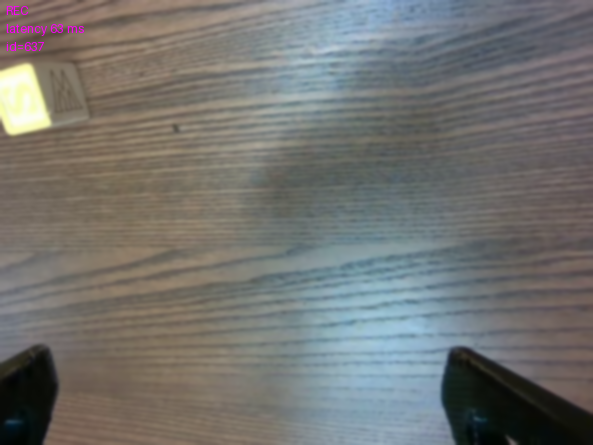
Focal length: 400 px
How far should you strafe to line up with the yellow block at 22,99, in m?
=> left: 0.109 meters
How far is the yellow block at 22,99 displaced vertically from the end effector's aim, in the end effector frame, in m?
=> up: 0.045 meters
